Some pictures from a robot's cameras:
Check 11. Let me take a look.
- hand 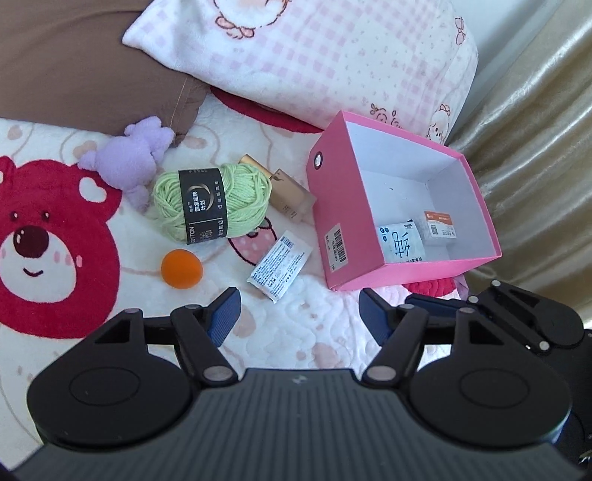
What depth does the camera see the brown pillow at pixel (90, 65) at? 215 millimetres.
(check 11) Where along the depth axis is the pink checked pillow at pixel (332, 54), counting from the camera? 339 millimetres.
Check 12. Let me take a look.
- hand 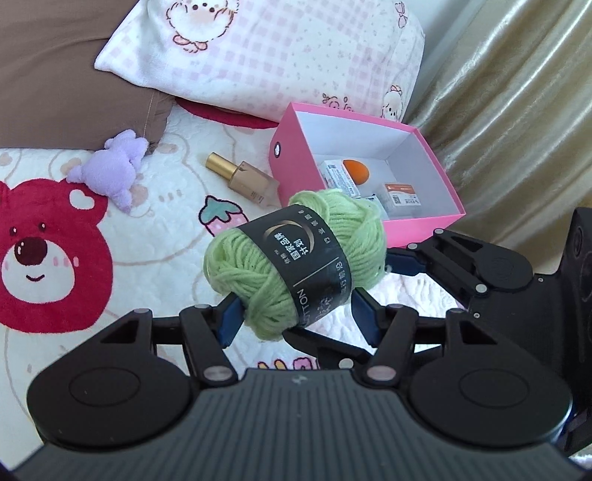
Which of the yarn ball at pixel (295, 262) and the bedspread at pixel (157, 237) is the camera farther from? The bedspread.
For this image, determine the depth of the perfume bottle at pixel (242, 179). 374 millimetres.
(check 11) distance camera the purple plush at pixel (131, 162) 258 millimetres.
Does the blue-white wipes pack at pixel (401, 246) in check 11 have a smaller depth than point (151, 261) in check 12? No.
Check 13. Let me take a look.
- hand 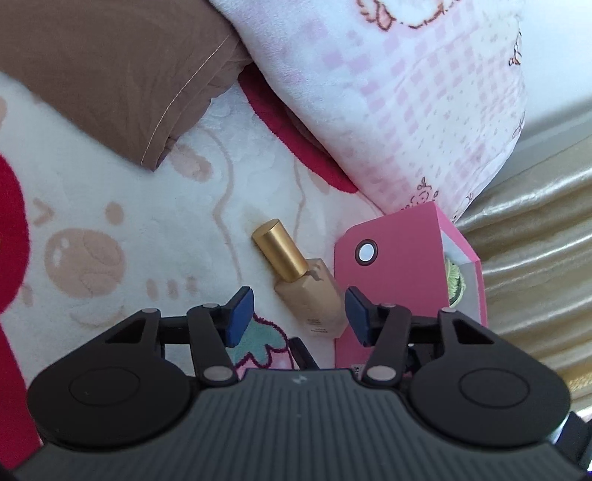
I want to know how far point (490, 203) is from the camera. 589 millimetres.
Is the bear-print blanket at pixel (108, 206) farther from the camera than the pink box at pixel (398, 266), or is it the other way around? The pink box.
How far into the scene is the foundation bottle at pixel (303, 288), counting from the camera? 202 millimetres.
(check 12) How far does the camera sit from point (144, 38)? 261 millimetres.
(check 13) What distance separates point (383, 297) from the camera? 227 millimetres.
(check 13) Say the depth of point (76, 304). 106 millimetres.
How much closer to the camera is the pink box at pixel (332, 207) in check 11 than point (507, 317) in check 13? 236 millimetres.
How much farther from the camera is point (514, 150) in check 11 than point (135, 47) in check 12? 279 millimetres.
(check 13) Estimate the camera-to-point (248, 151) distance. 212 millimetres.
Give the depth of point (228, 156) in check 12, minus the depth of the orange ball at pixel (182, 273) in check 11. 156 millimetres.
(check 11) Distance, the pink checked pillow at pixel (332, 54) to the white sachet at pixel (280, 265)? 308 millimetres.
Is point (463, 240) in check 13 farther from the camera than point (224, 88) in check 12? No.
